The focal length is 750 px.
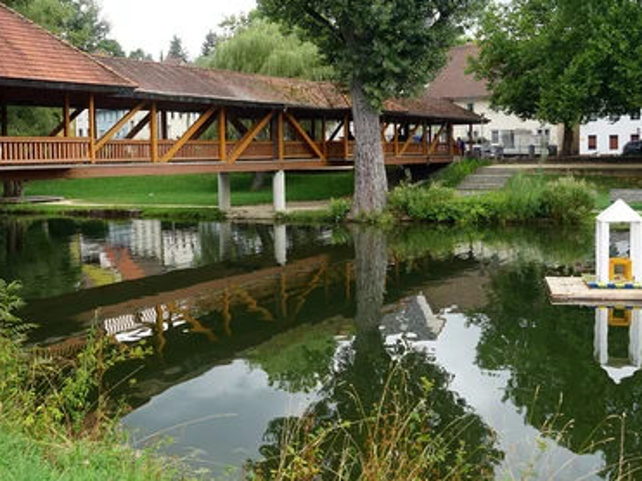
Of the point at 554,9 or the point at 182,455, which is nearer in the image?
the point at 182,455

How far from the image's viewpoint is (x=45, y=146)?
52.0 feet

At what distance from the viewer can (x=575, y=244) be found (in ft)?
62.9

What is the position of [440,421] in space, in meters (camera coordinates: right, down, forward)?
(1.11, 1.69, 7.11)

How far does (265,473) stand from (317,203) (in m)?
24.5

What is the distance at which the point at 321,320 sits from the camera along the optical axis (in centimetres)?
1152

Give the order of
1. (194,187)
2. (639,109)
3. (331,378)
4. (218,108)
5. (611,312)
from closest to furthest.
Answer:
1. (331,378)
2. (611,312)
3. (218,108)
4. (639,109)
5. (194,187)

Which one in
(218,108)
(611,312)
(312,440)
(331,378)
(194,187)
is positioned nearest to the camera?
(312,440)

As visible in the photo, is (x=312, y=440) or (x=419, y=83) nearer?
(x=312, y=440)

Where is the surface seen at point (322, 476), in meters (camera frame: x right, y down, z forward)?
(0.01, 1.85, 5.92)

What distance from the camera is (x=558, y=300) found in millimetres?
12371

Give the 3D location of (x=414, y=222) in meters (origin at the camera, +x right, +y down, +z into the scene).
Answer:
(3.03, -0.60, 24.51)

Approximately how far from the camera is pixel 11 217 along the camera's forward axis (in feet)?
95.1

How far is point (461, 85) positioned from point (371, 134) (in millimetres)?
27764

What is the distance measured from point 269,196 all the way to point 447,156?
8.82 meters

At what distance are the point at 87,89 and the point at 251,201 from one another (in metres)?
15.7

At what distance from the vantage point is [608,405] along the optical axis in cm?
757

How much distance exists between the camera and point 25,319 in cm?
1163

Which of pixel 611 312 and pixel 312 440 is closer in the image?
pixel 312 440

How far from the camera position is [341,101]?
88.9ft

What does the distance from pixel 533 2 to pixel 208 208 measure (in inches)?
630

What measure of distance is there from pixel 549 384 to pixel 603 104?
23575 mm

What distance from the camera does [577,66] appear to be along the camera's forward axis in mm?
26793
